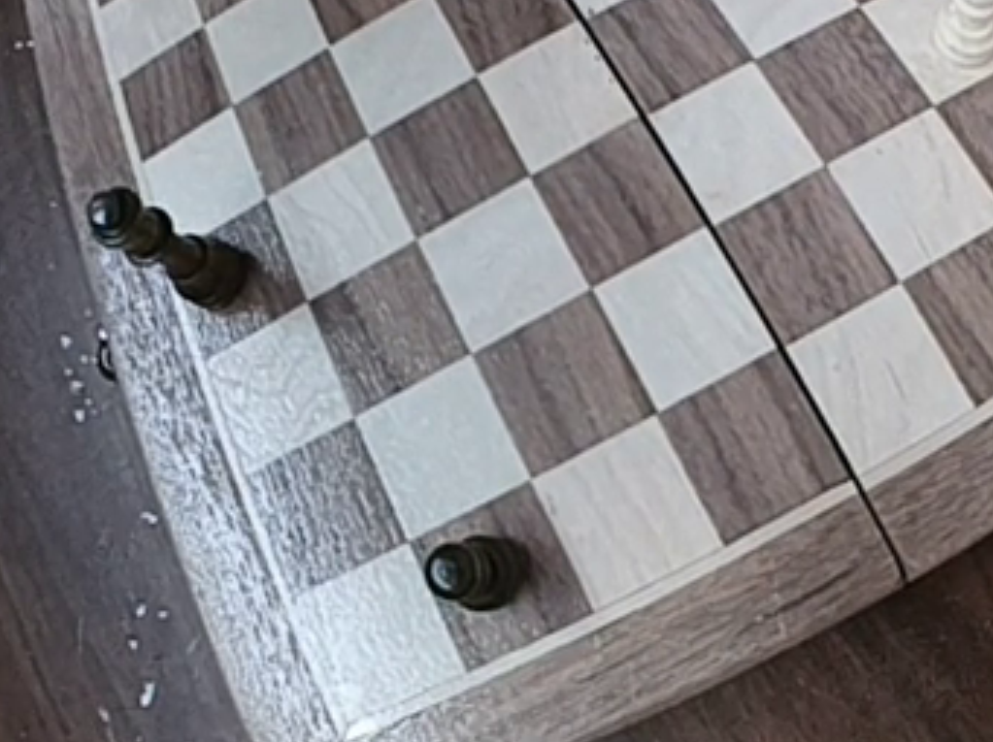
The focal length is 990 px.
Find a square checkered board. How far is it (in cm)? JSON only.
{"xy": [499, 333], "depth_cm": 21.3}
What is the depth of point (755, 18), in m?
0.221
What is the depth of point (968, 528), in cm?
18.1
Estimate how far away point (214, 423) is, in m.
0.223
